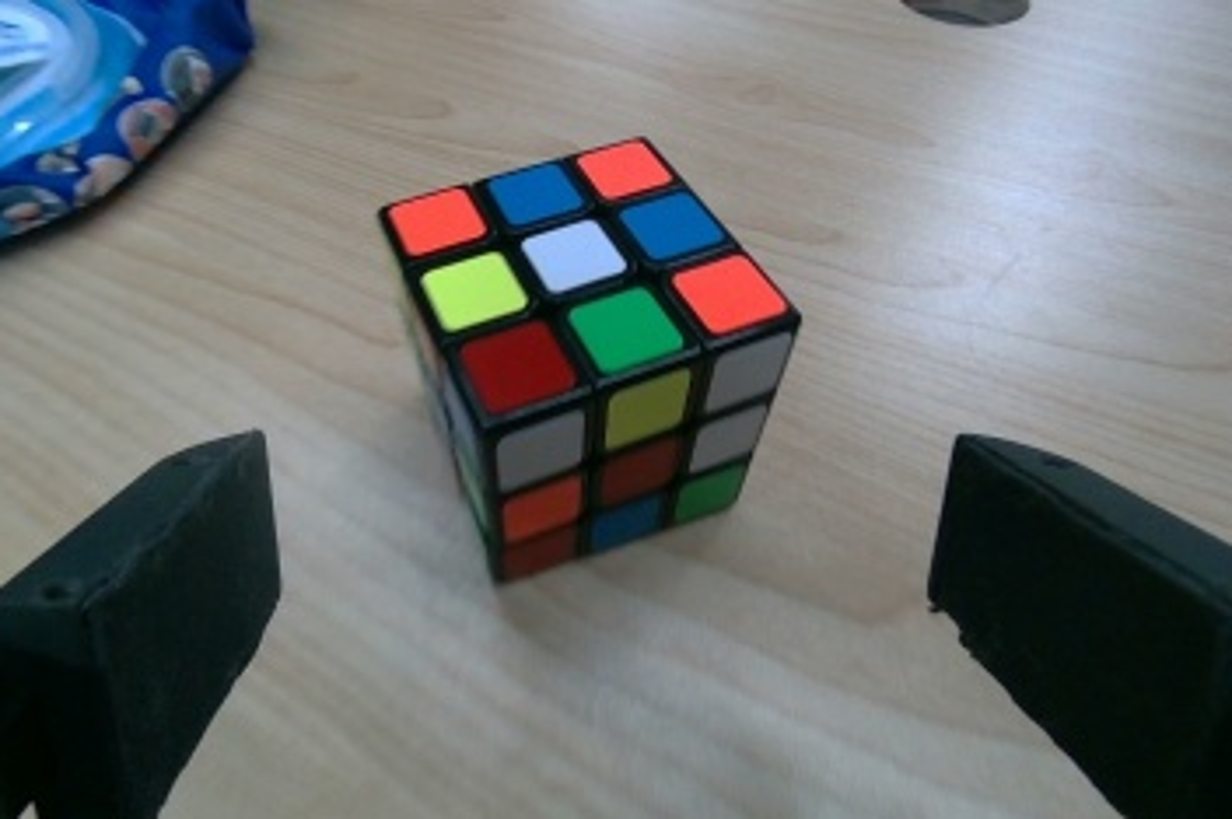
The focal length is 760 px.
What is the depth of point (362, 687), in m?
0.14
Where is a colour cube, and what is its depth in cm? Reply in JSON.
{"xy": [600, 323], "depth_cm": 12.1}
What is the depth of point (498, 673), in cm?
14.5
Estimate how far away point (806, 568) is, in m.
0.16
